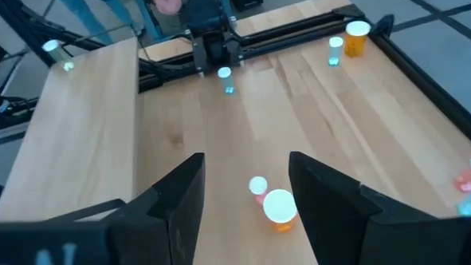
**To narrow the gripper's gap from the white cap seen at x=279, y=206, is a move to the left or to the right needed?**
right

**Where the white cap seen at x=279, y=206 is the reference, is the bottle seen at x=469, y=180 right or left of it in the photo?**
right

